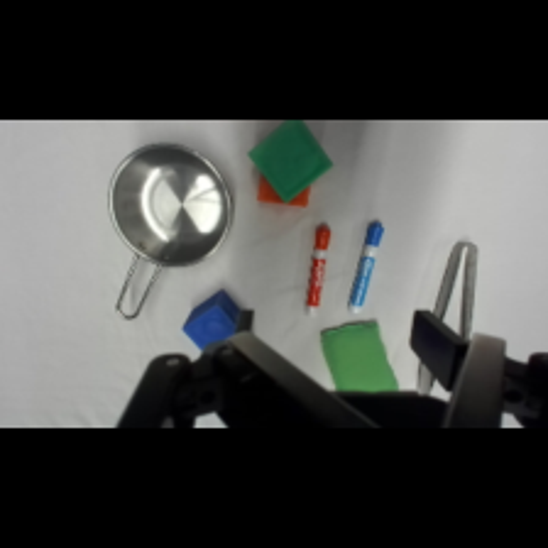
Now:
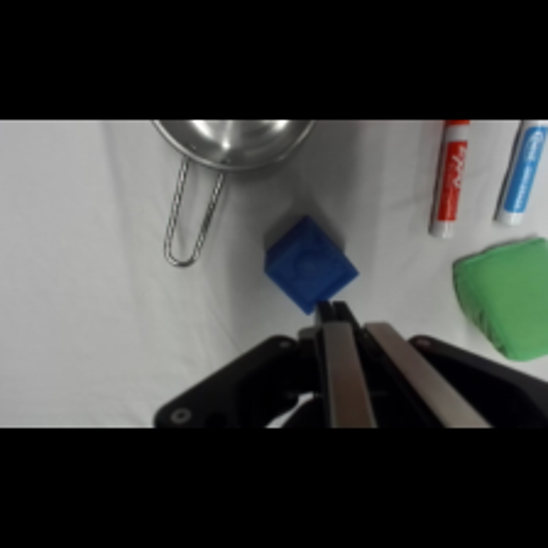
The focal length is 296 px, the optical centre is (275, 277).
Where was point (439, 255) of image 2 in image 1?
[311, 325]
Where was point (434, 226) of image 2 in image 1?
[306, 308]
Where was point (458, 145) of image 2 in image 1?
[318, 261]
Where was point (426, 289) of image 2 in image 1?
[303, 347]
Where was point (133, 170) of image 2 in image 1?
[106, 246]
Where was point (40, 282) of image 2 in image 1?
[25, 312]
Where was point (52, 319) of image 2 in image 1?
[30, 338]
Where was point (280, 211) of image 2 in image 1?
[204, 285]
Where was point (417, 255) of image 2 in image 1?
[296, 324]
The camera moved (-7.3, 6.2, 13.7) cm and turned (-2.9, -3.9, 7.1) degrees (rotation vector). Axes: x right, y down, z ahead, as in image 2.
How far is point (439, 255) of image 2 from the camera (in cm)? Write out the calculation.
In image 1: (311, 325)
Lens distortion: small
With the camera's turn undone = (311, 325) rotated by (2.9, 3.9, -7.1) degrees = (336, 304)
Disparity in x = 336 - 439 = -103 px
Pixels from centre = 336 - 275 = 61 px
Depth = (focal length * move right - pixels from centre * move ahead) / disparity = (296 * (-7.3) - 61 * 13.7) / (-103) = (-2160.8 - 835.7) / (-103) = -2996.5 / (-103) = 29.1 cm
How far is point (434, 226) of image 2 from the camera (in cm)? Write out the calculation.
In image 1: (306, 308)
Lens distortion: small
With the camera's turn undone = (306, 308) rotated by (2.9, 3.9, -7.1) degrees = (329, 288)
Disparity in x = 329 - 434 = -105 px
Pixels from centre = 329 - 275 = 54 px
Depth = (focal length * move right - pixels from centre * move ahead) / disparity = (296 * (-7.3) - 54 * 13.7) / (-105) = (-2160.8 - 739.8) / (-105) = -2900.6 / (-105) = 27.6 cm
